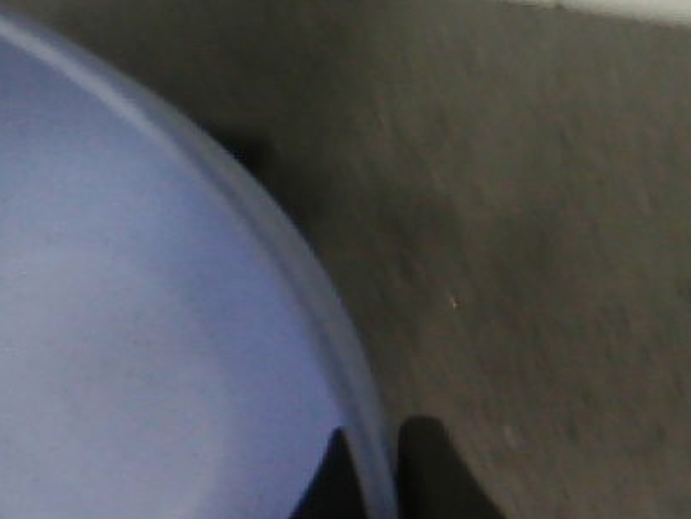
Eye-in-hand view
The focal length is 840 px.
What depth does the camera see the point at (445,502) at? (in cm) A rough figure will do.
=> 9 cm.
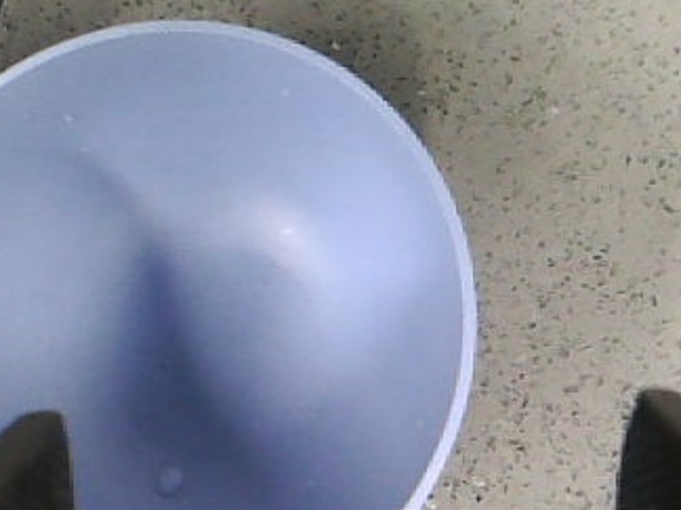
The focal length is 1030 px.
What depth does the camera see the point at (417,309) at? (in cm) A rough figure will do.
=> 25 cm.
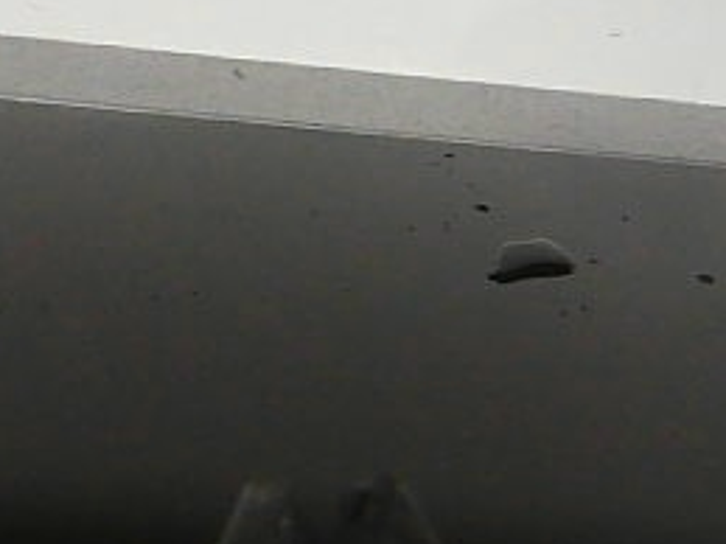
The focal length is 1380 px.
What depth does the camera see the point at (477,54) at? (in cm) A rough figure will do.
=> 57 cm.
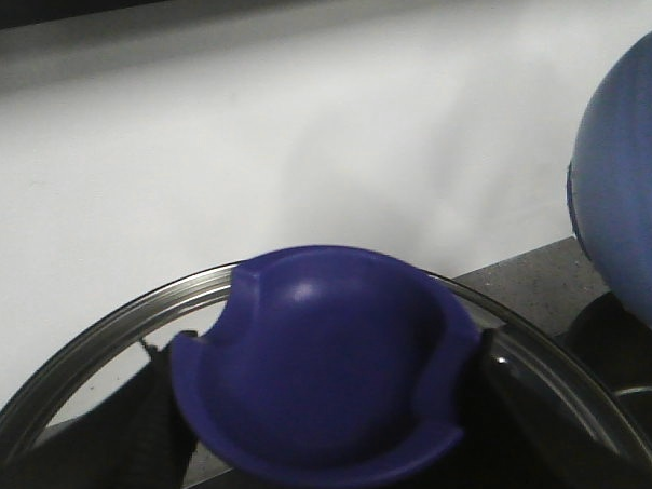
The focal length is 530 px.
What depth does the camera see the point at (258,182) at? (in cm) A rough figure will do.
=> 38 cm.
